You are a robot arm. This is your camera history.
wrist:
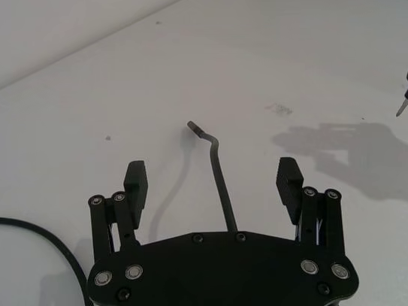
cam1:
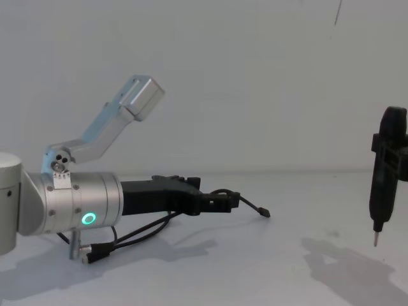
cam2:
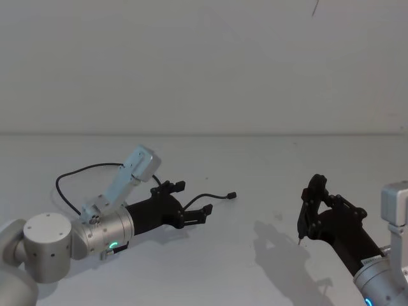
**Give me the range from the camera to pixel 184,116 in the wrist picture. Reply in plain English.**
About 0.340 m from the camera.

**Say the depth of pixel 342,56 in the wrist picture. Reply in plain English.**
Close to 0.411 m.

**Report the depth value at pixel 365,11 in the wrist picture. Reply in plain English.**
It's 0.518 m away.

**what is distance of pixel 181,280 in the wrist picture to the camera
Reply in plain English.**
Maybe 0.099 m.

